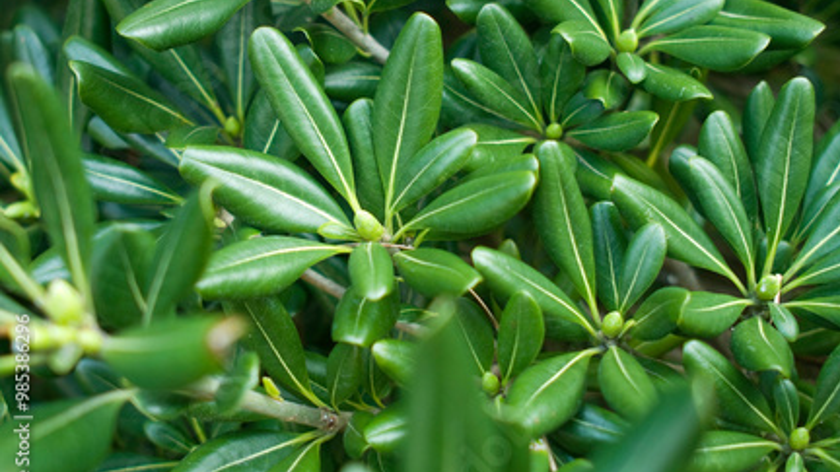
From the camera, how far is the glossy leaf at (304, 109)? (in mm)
390
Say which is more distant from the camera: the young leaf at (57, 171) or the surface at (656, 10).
surface at (656, 10)
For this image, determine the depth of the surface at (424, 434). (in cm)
28.5
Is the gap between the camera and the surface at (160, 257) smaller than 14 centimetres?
no
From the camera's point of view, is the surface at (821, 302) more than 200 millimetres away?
yes
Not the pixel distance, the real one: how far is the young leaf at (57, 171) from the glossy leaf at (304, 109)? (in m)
0.098
